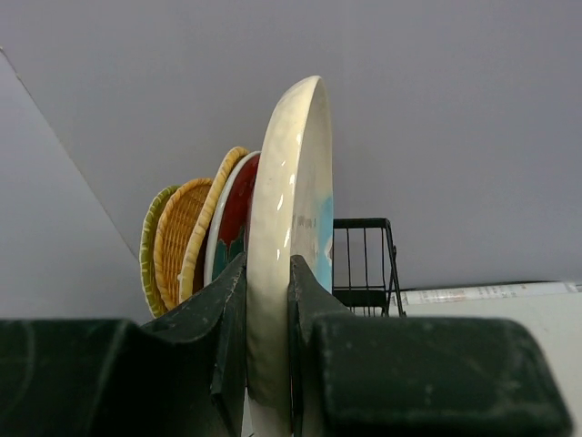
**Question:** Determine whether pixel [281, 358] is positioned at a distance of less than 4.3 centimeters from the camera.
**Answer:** no

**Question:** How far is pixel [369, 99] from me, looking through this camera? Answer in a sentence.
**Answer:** It's about 43.7 centimeters away.

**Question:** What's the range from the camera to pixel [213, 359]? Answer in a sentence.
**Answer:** Pixel [213, 359] sits about 6.4 centimeters away.

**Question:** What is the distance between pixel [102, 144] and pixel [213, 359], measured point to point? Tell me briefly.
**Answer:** Around 49.3 centimeters.

